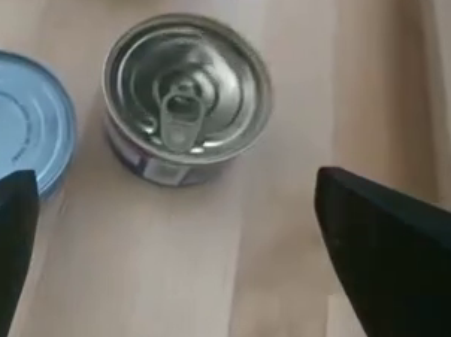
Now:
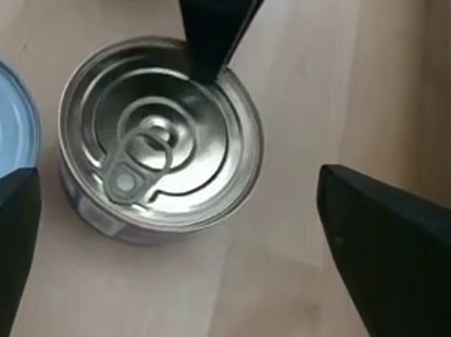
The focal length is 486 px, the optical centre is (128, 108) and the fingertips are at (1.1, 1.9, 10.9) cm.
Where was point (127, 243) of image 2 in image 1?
[180, 188]
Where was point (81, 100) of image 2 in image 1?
[118, 76]
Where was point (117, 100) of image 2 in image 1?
[147, 72]
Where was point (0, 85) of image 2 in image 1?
[36, 81]
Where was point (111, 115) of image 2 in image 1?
[146, 85]
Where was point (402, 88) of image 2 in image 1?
[383, 35]
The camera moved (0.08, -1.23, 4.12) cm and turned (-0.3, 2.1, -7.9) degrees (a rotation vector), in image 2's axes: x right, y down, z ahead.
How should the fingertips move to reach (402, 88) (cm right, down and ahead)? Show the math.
Same point in image 1: (383, 35)
Lens distortion: small
Without the rotation = (383, 35) rotated by (0.3, -2.1, 7.9) degrees = (368, 68)
Parallax in x = 368 - 402 = -34 px
Pixels from centre = 368 - 128 = 240 px
Depth = (focal length · move right - pixels from centre · move ahead) / parallax = (486 · 0.08 - 240 · 4.12) / (-34) = (38.88 - 988.8) / (-34) = -949.92 / (-34) = 27.9 cm
Right of the camera ≈ 15.9 cm
Down from the camera ≈ -1.1 cm
From the fingertips = (right, down, depth) - fingertips = (15.9, -1.1, 27.9) - (1.1, 1.9, 10.9) = (14.8, -3.0, 17.0) cm
Would closing now pinch that exact spot? no
